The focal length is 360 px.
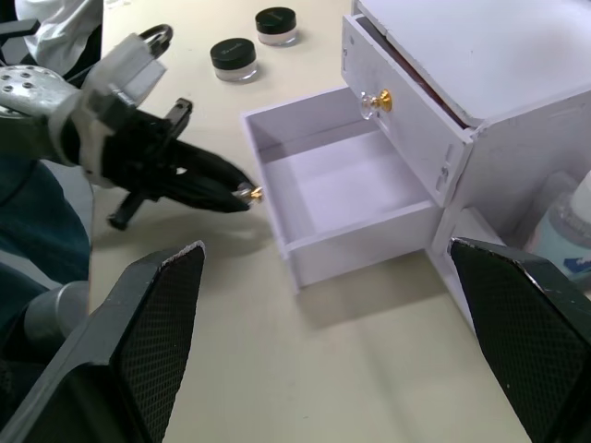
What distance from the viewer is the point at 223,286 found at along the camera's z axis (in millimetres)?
260

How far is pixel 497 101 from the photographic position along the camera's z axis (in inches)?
6.83

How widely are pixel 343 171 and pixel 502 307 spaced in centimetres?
22.9

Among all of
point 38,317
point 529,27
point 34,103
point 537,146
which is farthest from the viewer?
point 38,317

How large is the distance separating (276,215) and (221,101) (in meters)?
0.20

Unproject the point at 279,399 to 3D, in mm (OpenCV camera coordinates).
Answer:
(-11, 106, 211)

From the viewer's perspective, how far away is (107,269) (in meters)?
0.28

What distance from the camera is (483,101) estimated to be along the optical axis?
17.5 cm

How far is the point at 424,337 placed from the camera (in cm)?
22.6

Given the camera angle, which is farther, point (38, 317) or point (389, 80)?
point (38, 317)

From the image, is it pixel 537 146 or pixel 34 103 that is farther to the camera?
pixel 34 103

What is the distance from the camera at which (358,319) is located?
0.24m

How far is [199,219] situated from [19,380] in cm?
19.8

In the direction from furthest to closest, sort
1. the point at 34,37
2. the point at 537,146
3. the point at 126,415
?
1. the point at 34,37
2. the point at 537,146
3. the point at 126,415

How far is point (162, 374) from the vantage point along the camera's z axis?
0.233ft

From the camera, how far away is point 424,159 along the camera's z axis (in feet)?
0.68

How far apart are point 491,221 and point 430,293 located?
60 mm

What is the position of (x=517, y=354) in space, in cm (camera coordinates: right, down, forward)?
(4.5, 2.8, 7.4)

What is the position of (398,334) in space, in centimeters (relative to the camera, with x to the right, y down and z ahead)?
(6.4, 7.4, 22.9)

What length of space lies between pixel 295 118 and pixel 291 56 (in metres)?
0.18

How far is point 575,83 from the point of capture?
17.5cm

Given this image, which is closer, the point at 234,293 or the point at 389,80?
the point at 389,80

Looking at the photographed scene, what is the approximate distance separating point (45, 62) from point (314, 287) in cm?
104.9
